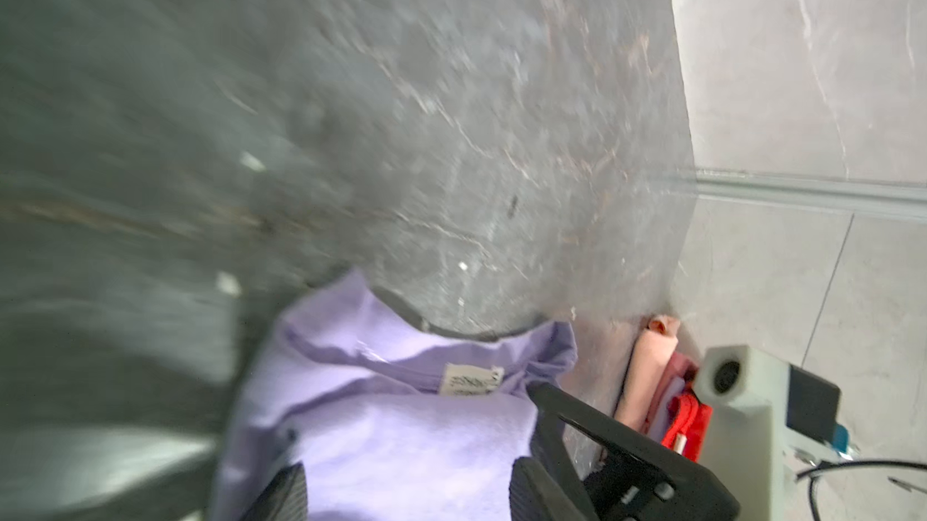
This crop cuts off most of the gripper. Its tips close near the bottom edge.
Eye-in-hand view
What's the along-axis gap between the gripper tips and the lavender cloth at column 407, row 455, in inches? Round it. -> 1
